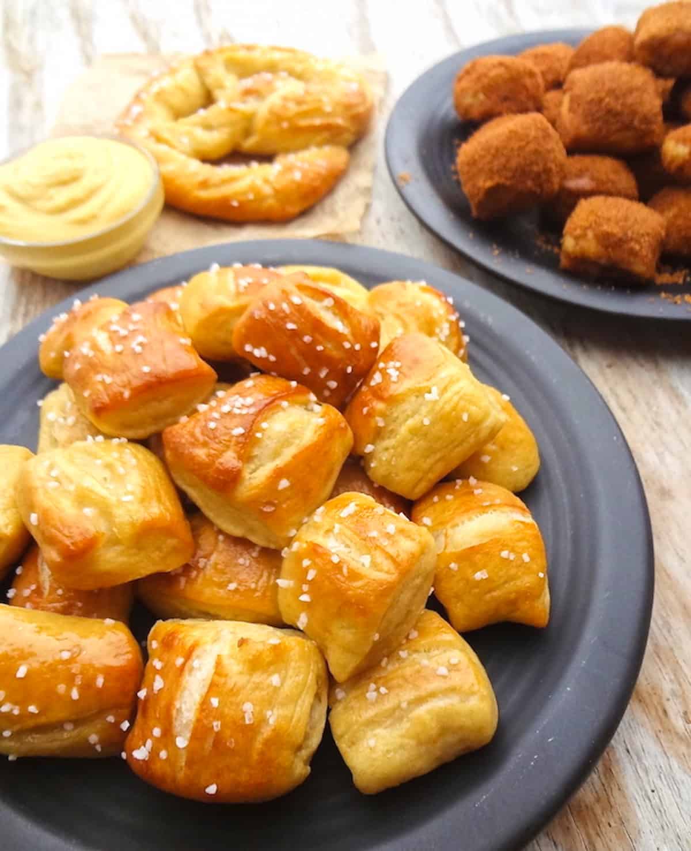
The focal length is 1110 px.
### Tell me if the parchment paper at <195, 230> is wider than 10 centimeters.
yes

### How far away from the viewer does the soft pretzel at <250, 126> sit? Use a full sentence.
The estimated depth of the soft pretzel at <250, 126> from the camera is 59.4 centimeters.

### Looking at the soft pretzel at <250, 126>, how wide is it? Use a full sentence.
From the image, the width of the soft pretzel at <250, 126> is estimated at 13.0 centimeters.

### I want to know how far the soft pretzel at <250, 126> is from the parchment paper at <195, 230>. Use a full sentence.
Taking depth into account, the soft pretzel at <250, 126> and the parchment paper at <195, 230> are 6.9 centimeters apart.

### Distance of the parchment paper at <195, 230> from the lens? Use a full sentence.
The z-distance from the camera to the parchment paper at <195, 230> is 57.1 centimeters.

